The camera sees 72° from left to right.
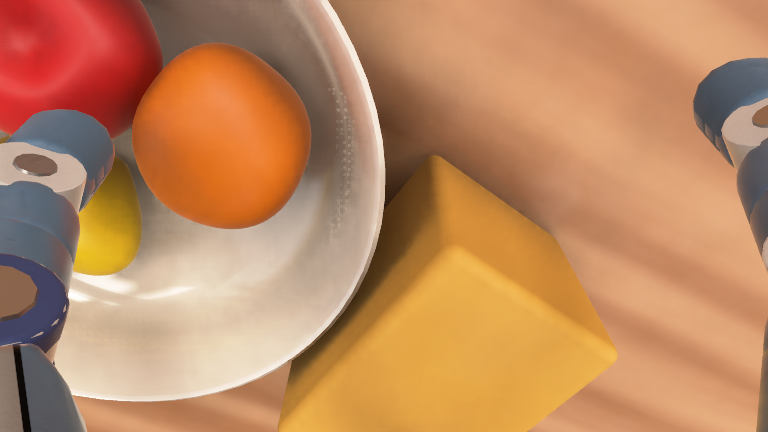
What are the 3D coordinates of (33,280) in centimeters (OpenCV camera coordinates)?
(-4.8, 0.9, 7.2)

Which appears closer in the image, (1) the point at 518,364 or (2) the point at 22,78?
(2) the point at 22,78

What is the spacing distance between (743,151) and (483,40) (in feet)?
0.332

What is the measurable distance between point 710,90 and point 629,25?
0.077 m

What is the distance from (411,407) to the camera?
0.523 ft

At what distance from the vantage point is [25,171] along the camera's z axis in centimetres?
9.0

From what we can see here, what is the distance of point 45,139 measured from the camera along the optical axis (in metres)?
0.099

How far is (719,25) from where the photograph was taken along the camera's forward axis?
0.172m

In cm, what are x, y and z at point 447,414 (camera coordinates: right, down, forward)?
(1.9, 6.1, 16.1)

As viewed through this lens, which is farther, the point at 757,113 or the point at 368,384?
the point at 368,384

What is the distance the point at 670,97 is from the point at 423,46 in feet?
0.290

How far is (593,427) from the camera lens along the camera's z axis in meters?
0.262

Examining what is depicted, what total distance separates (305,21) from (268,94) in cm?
2.4

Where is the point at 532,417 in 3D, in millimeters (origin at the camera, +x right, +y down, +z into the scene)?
(46, 62, 161)

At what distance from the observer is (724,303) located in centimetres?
22.6

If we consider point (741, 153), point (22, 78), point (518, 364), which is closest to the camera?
point (741, 153)

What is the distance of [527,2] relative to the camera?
16.9 cm

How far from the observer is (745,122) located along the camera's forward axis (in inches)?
3.62

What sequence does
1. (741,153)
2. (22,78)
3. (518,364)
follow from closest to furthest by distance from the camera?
(741,153)
(22,78)
(518,364)

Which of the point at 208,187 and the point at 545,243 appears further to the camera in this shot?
the point at 545,243

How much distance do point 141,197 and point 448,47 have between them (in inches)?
4.84

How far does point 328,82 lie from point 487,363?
0.311ft

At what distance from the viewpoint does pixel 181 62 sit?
13.4 cm
